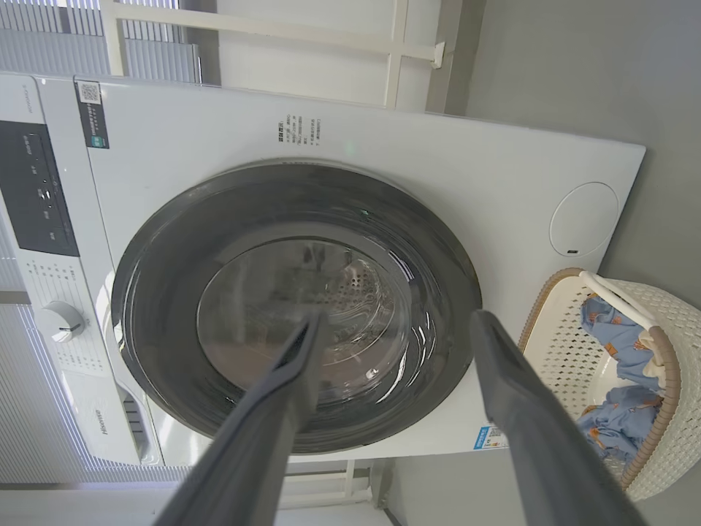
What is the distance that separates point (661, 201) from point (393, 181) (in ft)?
1.174

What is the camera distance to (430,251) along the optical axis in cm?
41.5

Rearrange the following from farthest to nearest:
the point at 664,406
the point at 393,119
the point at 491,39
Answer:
the point at 491,39 > the point at 393,119 > the point at 664,406

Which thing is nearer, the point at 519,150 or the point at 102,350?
the point at 519,150

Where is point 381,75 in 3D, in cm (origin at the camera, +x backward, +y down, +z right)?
(-115.0, -59.9, 9.7)

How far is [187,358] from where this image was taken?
0.507 metres

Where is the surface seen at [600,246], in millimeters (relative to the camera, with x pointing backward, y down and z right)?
(-488, -24, 359)

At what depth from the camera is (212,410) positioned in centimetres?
53.8

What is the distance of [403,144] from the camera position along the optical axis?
0.402 metres

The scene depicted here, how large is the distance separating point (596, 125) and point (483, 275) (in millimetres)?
333

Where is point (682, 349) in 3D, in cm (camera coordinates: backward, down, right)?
(-29.4, 7.9, 29.8)

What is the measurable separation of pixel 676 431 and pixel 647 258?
0.244 m

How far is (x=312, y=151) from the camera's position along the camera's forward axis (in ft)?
1.313

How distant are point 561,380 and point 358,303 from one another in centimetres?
33.8

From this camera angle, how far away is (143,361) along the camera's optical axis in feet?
1.559

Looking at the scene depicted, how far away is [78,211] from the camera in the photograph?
41.8 centimetres

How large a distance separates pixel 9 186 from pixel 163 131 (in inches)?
7.45

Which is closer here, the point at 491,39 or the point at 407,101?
the point at 491,39

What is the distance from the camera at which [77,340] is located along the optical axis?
0.498 m

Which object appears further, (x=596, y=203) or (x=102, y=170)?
(x=596, y=203)

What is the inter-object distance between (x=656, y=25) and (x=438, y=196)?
0.399 m

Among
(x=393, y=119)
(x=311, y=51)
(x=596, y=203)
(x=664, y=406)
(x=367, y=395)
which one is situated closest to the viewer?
(x=664, y=406)

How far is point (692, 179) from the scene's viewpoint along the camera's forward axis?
390mm
